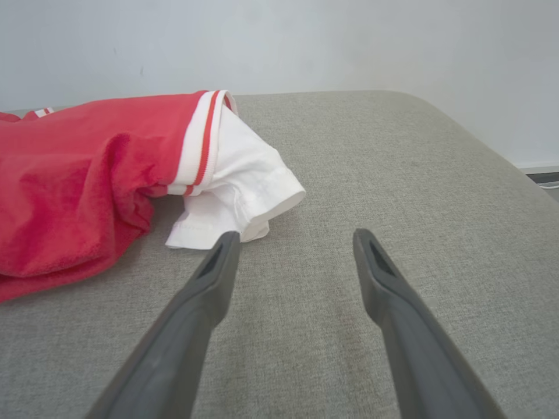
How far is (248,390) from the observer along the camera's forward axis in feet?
0.437

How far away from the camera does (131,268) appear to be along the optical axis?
173 millimetres

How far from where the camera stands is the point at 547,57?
522 mm

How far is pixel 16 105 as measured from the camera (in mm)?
524

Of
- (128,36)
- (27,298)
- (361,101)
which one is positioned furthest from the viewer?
(128,36)

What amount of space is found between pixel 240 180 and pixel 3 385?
0.144m

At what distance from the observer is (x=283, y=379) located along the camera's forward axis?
136mm

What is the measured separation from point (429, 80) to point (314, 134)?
0.407 m

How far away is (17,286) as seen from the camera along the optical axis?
6.00 inches

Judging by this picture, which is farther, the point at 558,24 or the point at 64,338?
the point at 558,24

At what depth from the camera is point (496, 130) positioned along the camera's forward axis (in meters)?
0.624

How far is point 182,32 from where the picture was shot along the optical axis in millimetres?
471

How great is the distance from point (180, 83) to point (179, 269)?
45.1cm

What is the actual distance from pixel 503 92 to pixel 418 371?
28.97 inches

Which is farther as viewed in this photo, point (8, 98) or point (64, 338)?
point (8, 98)

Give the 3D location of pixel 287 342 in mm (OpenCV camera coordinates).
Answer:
(4, 67, 146)

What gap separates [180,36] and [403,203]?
459 mm

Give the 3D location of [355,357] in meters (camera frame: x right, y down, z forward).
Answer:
(0.038, 0.074, 0.140)

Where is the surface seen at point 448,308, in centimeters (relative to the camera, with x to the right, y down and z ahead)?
(9.7, 5.7, 15.5)

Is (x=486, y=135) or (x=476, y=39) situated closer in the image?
(x=476, y=39)

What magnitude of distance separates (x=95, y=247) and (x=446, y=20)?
0.612 meters

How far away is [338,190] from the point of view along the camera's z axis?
220mm

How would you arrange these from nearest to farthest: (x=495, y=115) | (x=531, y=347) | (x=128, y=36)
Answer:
(x=531, y=347) → (x=128, y=36) → (x=495, y=115)
